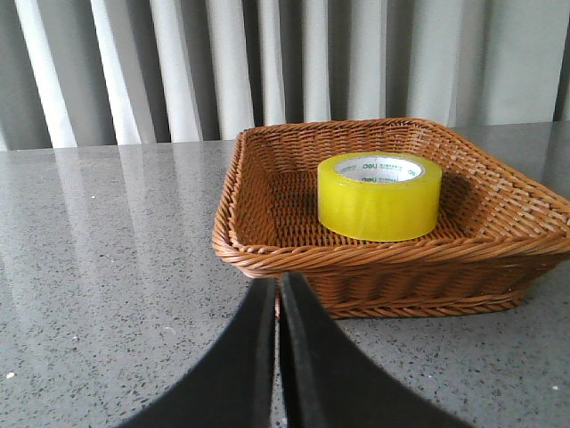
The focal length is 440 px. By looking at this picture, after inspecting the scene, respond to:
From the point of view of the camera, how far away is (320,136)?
1.803 feet

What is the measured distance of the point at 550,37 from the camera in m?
0.712

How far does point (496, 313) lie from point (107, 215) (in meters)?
0.392

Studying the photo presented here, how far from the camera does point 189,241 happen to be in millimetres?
418

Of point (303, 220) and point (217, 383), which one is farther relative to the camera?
point (303, 220)

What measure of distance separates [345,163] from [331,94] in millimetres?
373

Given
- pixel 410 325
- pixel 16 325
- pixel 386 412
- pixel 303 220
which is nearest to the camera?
pixel 386 412

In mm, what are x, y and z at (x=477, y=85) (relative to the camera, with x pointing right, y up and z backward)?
(339, 192, -775)

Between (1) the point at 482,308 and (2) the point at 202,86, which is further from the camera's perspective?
(2) the point at 202,86

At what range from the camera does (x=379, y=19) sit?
27.32 inches

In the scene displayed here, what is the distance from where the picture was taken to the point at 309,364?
7.1 centimetres

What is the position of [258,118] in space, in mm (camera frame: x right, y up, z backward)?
(-48, 137, -786)

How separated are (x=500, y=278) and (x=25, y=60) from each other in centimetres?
77.4

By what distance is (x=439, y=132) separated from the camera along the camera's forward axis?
504 millimetres

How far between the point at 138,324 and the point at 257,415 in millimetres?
272

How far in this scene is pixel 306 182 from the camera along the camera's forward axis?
51.9 cm

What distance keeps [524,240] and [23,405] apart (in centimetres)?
30.0

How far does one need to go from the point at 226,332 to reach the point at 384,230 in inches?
11.76

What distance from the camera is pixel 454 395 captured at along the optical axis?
239 mm

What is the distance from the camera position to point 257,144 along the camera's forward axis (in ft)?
1.760

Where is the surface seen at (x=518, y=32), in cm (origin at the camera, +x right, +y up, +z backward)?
(38.2, 26.5, -72.2)

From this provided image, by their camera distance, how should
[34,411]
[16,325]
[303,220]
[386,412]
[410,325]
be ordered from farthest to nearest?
[303,220] → [16,325] → [410,325] → [34,411] → [386,412]

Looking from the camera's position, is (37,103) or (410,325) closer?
(410,325)
